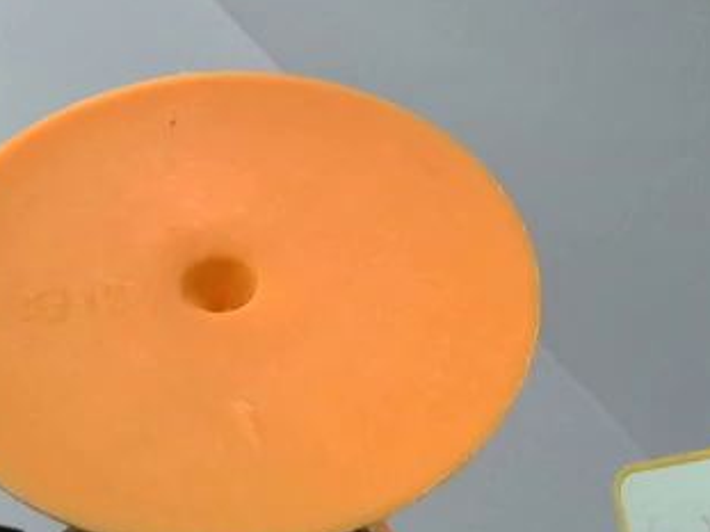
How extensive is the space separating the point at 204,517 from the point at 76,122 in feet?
0.19

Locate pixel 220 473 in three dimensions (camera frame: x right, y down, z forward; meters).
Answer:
(-0.014, 0.021, 0.089)

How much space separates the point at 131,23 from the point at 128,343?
2.619 ft

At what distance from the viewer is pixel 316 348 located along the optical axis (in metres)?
0.10

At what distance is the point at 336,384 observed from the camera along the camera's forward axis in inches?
3.81

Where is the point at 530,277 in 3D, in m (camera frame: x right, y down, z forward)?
(0.020, 0.001, 0.107)

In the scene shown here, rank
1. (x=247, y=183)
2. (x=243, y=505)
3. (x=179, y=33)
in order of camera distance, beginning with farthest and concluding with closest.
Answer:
1. (x=179, y=33)
2. (x=247, y=183)
3. (x=243, y=505)

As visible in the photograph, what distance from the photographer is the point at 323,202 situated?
112 mm

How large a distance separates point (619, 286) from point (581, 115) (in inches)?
7.01

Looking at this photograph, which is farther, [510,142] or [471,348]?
[510,142]

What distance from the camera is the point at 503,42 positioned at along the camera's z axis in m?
0.70

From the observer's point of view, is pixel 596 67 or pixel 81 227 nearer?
pixel 81 227

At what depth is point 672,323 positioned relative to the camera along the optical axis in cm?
78.9

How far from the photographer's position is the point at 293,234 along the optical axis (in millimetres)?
108

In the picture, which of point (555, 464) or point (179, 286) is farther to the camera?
point (555, 464)

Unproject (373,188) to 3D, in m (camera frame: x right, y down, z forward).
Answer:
(0.002, -0.010, 0.114)

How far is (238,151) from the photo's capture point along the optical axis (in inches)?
4.58

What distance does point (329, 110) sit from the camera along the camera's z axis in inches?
4.81

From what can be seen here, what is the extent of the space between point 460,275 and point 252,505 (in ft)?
0.12

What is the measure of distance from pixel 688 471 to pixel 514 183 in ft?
0.90

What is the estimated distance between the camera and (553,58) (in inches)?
26.69

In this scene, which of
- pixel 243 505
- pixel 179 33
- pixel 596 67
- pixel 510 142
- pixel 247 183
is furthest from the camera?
pixel 179 33
